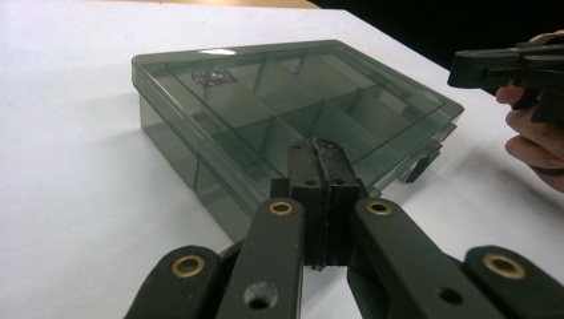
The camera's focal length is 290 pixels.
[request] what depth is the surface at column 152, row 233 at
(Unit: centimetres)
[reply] Around 14cm
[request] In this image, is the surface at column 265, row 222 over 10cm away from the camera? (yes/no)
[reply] No
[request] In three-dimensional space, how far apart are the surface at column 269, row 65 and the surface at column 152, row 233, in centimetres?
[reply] Around 14cm
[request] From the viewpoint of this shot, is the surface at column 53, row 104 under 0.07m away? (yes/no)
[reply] No
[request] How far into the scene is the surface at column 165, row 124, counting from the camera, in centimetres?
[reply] Around 15cm
